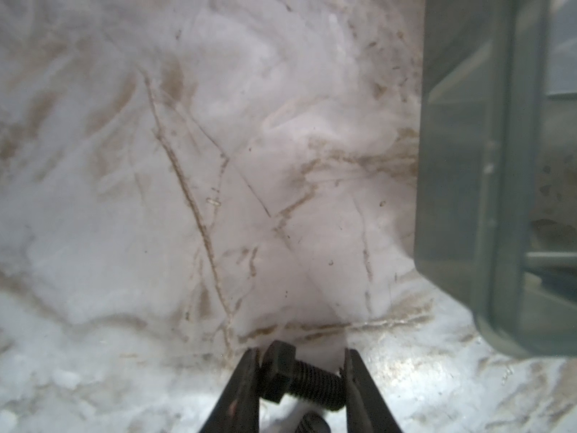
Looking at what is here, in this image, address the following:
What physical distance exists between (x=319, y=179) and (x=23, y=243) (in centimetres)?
11.8

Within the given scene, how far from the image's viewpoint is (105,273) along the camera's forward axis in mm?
101

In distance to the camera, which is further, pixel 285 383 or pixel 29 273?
pixel 29 273

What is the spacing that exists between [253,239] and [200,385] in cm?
6.2

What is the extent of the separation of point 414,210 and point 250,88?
7.5cm

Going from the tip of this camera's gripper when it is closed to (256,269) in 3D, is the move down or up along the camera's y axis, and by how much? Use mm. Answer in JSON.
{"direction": "up", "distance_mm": 34}

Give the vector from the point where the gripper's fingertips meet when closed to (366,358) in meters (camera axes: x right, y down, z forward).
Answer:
(0.025, 0.001, 0.002)

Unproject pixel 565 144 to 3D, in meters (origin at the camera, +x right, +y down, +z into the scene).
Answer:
(0.103, -0.025, 0.084)

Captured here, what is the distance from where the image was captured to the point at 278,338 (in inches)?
3.84

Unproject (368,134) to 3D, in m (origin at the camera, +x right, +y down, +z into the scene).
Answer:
(0.030, -0.029, 0.090)

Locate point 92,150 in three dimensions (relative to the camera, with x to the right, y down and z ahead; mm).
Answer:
(-73, -23, 98)

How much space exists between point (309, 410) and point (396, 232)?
0.078 metres

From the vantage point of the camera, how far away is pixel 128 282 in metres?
0.100

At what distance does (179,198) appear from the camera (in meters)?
0.097

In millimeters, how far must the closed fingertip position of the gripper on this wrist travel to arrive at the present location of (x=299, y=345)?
6

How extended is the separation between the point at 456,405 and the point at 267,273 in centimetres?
9.5

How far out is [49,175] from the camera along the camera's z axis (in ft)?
0.326

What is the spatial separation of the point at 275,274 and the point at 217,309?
1.06 inches

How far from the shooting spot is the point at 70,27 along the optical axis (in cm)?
9.5

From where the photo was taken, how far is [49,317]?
0.103 m

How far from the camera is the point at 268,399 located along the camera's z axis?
0.276ft

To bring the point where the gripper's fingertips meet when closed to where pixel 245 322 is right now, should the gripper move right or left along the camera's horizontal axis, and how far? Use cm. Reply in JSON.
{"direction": "left", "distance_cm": 2.4}

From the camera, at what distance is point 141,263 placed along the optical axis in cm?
9.9
